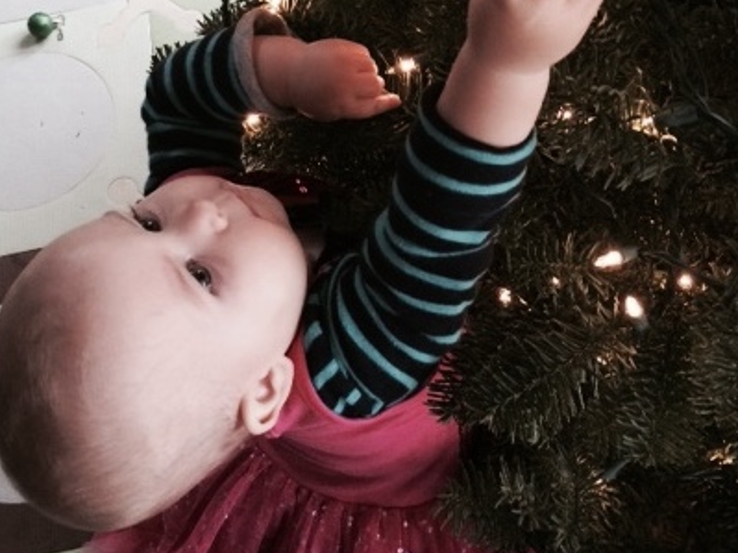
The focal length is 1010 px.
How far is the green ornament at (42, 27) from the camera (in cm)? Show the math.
Opposite edges: (26, 22), (63, 22)
True size ≈ 4.8 cm
Apparent size = 63 - 26 = 37 px
Distance = focal length · true size / apparent size = 1010 · 4.8 / 37 = 131.0 cm
